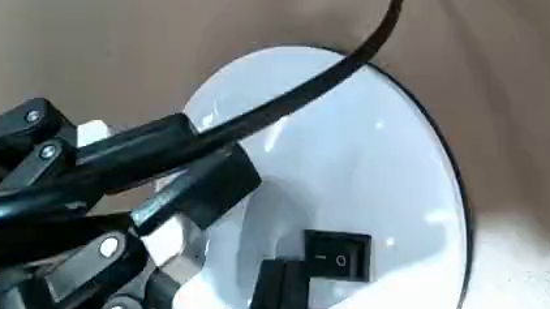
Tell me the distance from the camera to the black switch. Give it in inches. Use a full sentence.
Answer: The distance between the lens and the black switch is 7 inches.
